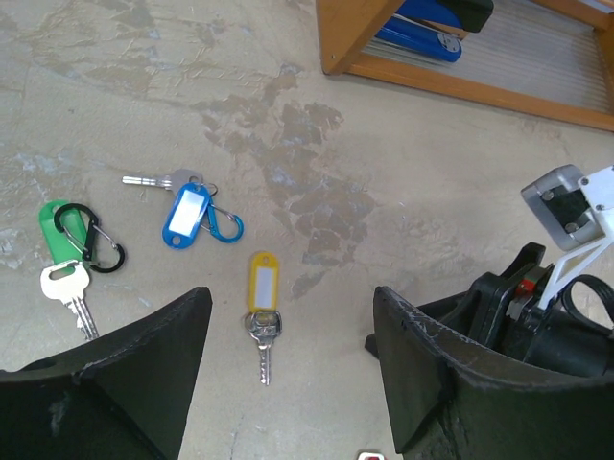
(1) To close the sideways distance to the blue-tagged key seen at <187, 211>, should the arm shift left or right as seen by the wrist camera?
Solution: left
(2) If you removed whichever of the green-tagged key seen at <67, 251> or the blue-tagged key seen at <187, 211> is further left in the image, which would remain?
Solution: the blue-tagged key
(3) To retreat from the green-tagged key seen at <67, 251>, should a gripper at the image's centre head left or right in the picture?
Solution: right
